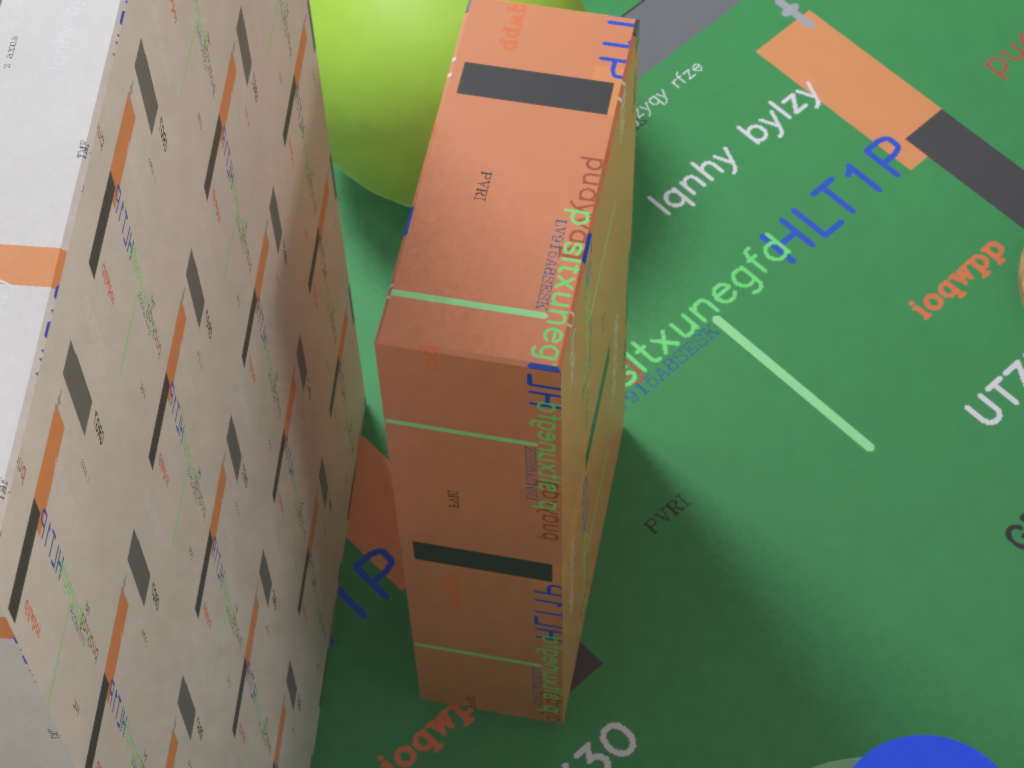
### What's the camera's distance to the box at pixel <512, 351>? (in centimeters)
43.6

### What's the camera's distance to the point at <331, 40>? (in centimeters)
60.9

### What's the camera's distance to the point at <402, 425>? (in centimeters)
46.3

### What's the camera's distance to the point at <245, 466>? (in centimeters)
45.0

### What's the camera's distance to the point at <66, 171>? (in centimeters)
31.4

